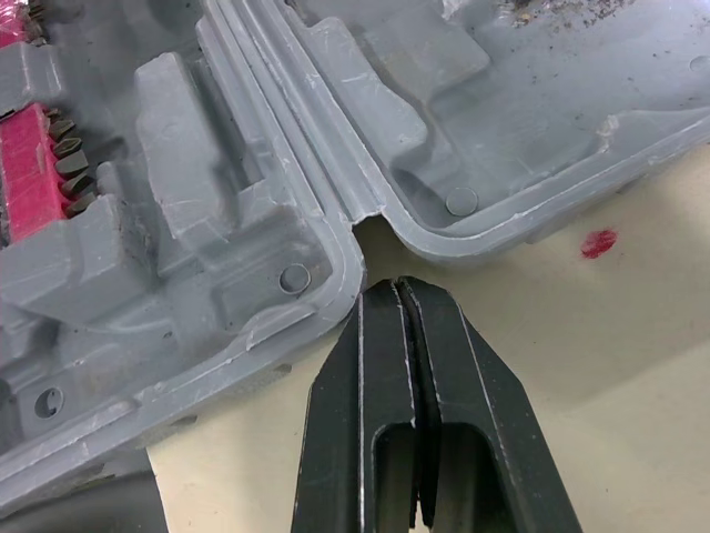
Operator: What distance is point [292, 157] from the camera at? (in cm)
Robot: The depth is 10.4 cm.
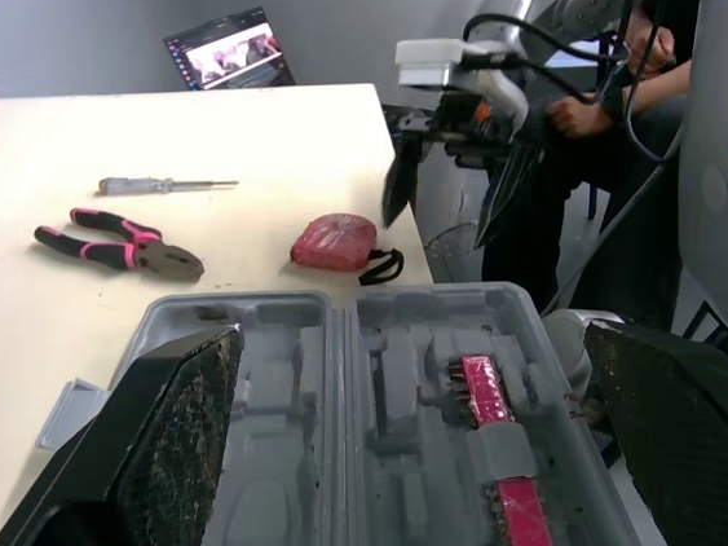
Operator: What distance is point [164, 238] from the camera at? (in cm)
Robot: The depth is 41.3 cm.
